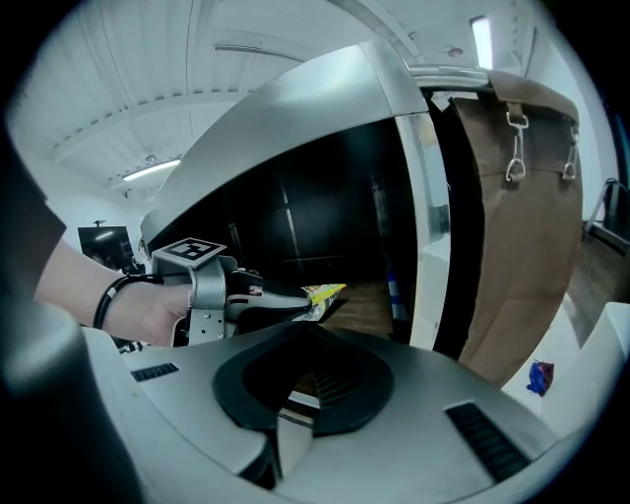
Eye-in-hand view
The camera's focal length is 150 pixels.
<question>Pick the farther one: the spot at (179, 185) or the spot at (203, 299).</question>
<answer>The spot at (179, 185), it's more distant.</answer>
<question>quick check: the spot at (240, 347) or the spot at (313, 243) closer to cam?</question>
<answer>Looks like the spot at (240, 347).</answer>
<question>I need to know which of the spot at (435, 233) and the spot at (201, 195) is farther from the camera.</question>
<answer>The spot at (201, 195) is more distant.</answer>
<question>What distance separates the spot at (181, 204) from the camera?</question>
<answer>17.8 centimetres.</answer>
<question>how far is it the spot at (201, 195) to the spot at (313, 243)</question>
<answer>About 47.4 centimetres, straight-line.</answer>
<question>Estimate the true distance between the spot at (435, 233) and the spot at (179, 185).</question>
<answer>The distance is about 30.2 centimetres.</answer>
